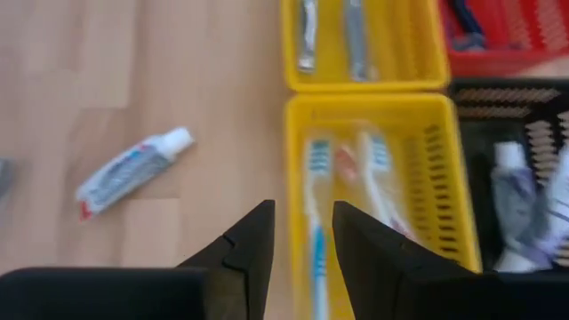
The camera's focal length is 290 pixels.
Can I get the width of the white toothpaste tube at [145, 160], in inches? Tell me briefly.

Looks like 1.1 in.

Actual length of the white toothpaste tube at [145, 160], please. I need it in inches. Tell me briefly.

3.8 in end to end.

